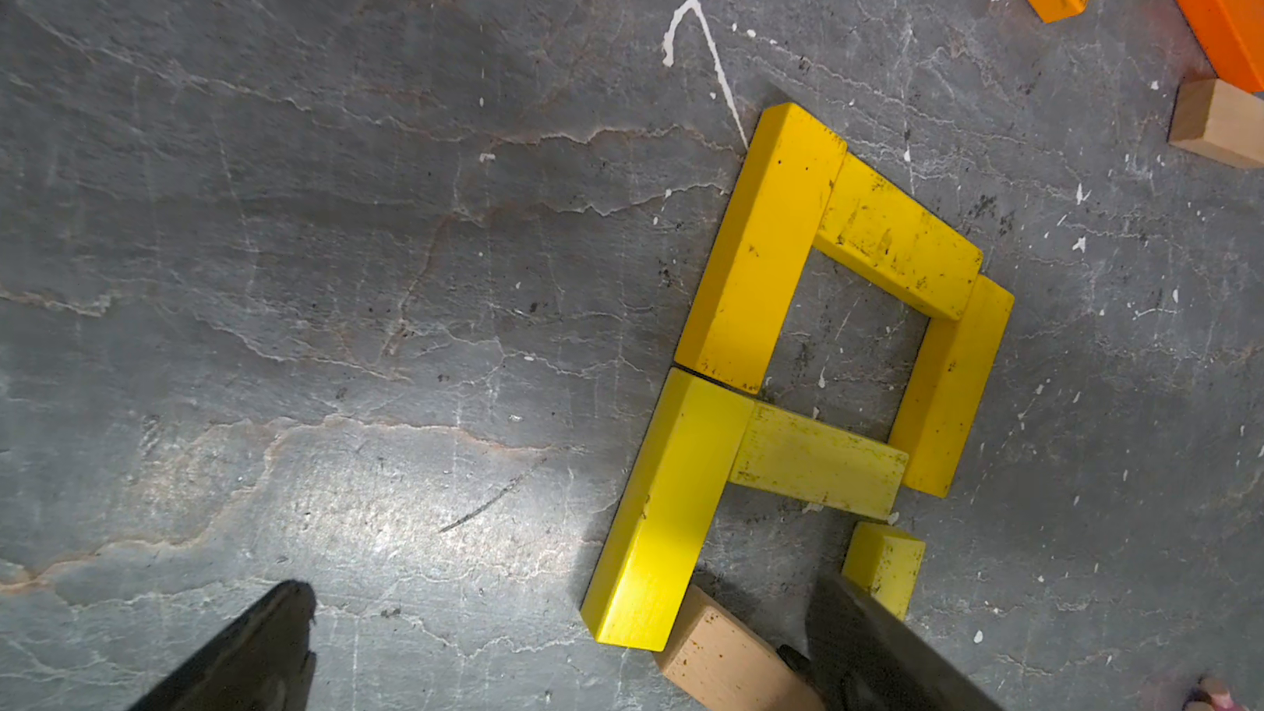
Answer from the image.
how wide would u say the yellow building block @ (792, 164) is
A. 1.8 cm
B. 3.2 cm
B. 3.2 cm
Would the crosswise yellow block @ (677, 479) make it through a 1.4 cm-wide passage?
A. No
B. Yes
A. No
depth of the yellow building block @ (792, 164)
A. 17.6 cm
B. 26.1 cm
A. 17.6 cm
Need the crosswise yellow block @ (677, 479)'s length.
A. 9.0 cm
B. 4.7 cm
A. 9.0 cm
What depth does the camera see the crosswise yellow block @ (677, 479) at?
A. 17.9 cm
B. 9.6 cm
A. 17.9 cm
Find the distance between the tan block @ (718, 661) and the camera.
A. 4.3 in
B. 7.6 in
B. 7.6 in
